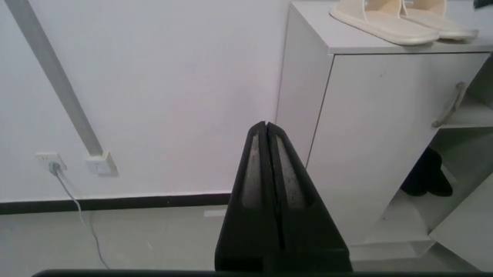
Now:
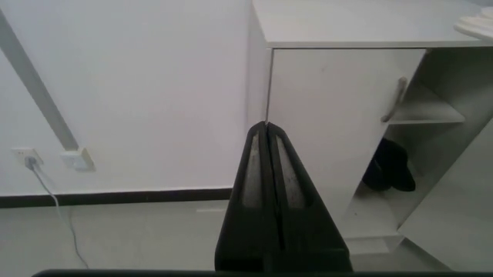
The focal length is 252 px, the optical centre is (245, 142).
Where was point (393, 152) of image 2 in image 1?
[429, 158]
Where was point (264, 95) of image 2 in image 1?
[319, 101]
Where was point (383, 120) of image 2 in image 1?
[434, 125]
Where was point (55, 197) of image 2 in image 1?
[78, 202]
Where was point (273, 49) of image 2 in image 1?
[335, 55]
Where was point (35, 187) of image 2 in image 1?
[58, 192]
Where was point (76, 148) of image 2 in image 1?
[101, 154]
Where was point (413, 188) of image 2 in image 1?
[450, 193]
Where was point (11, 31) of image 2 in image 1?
[44, 36]
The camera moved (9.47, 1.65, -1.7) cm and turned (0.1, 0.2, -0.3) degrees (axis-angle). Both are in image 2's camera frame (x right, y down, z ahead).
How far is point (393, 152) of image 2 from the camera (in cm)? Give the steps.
In image 1: (429, 158)
Lens distortion: small
Corrected for the turn = (429, 158) rotated by (-0.1, -0.2, 0.3) degrees = (428, 159)
Parallax in x = 428 - 393 = 35 px
Pixels from centre = 428 - 245 = 183 px
Depth = (focal length × move right - pixels from centre × move ahead) / parallax = (252 × 9.47 - 183 × (-1.7)) / 35 = (2386.44 - (-311.1)) / 35 = 2697.54 / 35 = 77.1 cm
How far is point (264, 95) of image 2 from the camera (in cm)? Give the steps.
In image 1: (319, 101)
Lens distortion: small
Corrected for the turn = (319, 101) rotated by (-0.1, -0.2, 0.3) degrees = (318, 102)
Parallax in x = 318 - 264 = 54 px
Pixels from centre = 318 - 245 = 73 px
Depth = (focal length × move right - pixels from centre × move ahead) / parallax = (252 × 9.47 - 73 × (-1.7)) / 54 = (2386.44 - (-124.1)) / 54 = 2510.54 / 54 = 46.5 cm
